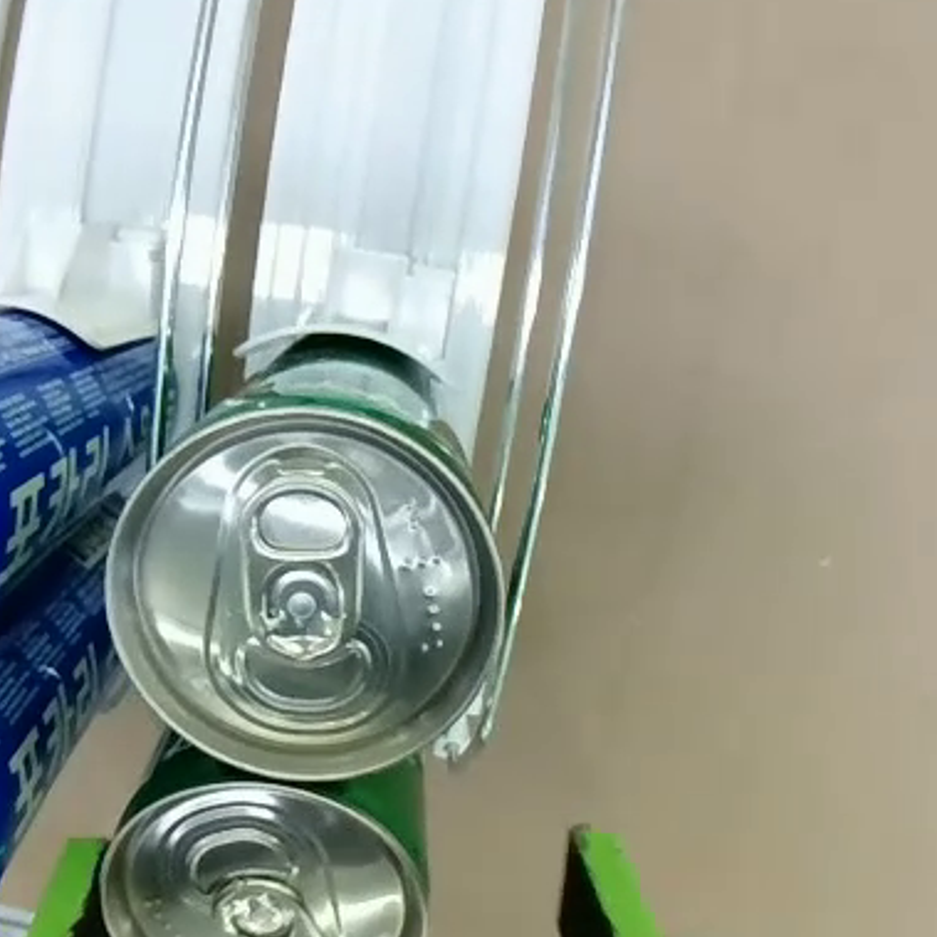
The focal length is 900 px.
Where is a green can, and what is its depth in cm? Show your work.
Pixel: (268, 903)
Endpoints: (101, 871), (426, 904)
Size in the image = √((426 - 101)² + (904 - 871)²) = 327 px
Physical size ≈ 5.0 cm
Distance from the camera = focal length · physical size / size in the image = 900 · 5.0 / 327 = 13.8 cm
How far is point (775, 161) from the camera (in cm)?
21.8
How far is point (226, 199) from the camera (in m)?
0.219
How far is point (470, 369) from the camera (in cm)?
23.4
